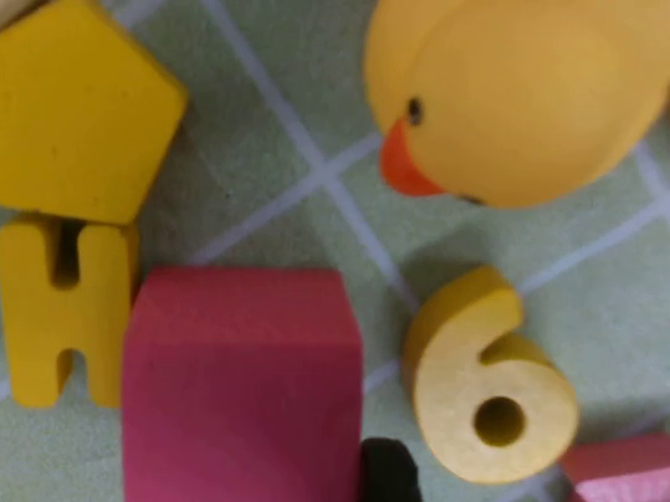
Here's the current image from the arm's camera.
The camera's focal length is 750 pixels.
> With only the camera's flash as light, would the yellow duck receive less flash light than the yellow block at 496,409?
no
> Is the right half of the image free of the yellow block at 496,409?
no
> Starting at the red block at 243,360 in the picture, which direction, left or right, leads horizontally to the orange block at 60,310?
left
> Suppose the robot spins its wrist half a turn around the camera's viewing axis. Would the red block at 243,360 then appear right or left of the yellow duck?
right
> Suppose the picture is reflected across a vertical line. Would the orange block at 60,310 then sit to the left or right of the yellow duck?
right
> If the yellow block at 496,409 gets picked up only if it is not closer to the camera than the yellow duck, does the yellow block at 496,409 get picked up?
yes
